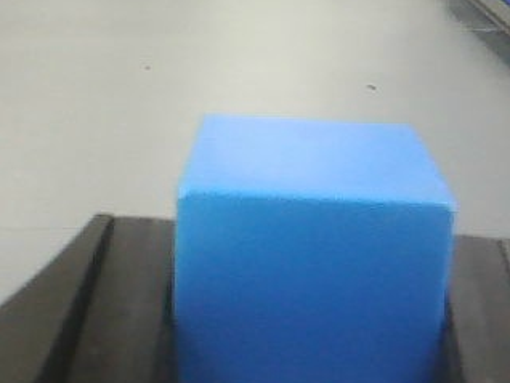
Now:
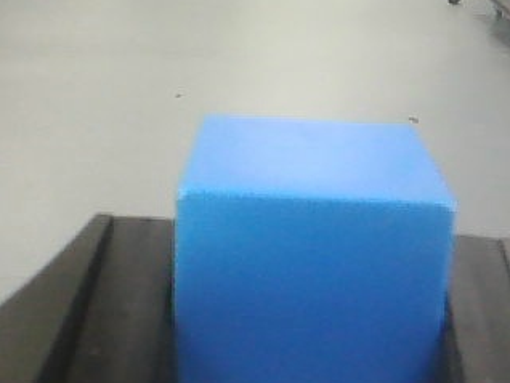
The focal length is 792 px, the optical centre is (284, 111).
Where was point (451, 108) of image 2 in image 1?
[407, 76]
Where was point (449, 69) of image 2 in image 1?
[406, 41]
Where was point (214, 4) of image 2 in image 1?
out of view
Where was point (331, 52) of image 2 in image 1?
[293, 26]
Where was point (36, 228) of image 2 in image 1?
[15, 187]
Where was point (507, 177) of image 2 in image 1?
[458, 136]
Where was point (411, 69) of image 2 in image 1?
[369, 42]
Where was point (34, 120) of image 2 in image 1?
[9, 91]
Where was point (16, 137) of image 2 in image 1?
out of view
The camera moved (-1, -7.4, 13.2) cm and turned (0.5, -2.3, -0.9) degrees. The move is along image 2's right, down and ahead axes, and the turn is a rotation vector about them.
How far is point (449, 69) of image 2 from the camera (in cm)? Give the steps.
Same point in image 1: (406, 41)
Lens distortion: small
With the camera's turn undone = (406, 41) rotated by (-0.5, 2.3, 0.9) degrees = (440, 50)
Parallax in y = 50 - 69 = -19 px
Pixels from centre = 50 - 111 = -61 px
Depth = (focal length * move down - pixels from centre * move ahead) / parallax = (792 * (-7.4) - (-61) * 13.2) / (-19) = (-5860.8 - (-805.2)) / (-19) = -5055.6 / (-19) = 266.1 cm
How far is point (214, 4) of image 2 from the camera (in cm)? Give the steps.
Same point in image 1: out of view, so can't triangulate
Depth by eye ~ 315.7 cm
